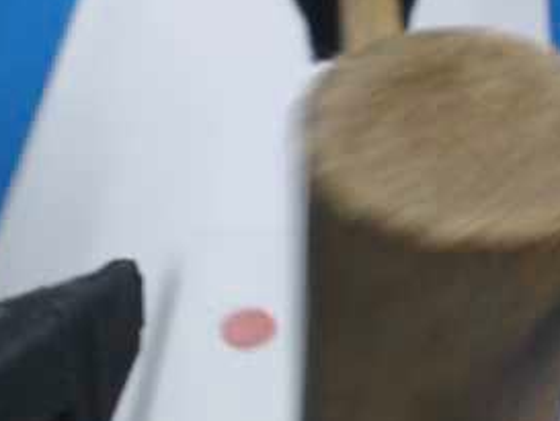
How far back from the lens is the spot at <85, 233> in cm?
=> 51.2 cm
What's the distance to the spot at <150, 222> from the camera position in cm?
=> 51.1 cm
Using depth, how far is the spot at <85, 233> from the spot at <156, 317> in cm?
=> 5.8 cm
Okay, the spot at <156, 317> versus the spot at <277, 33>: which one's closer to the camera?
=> the spot at <156, 317>
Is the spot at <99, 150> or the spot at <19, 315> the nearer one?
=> the spot at <19, 315>
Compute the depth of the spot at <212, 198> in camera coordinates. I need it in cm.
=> 51.6 cm
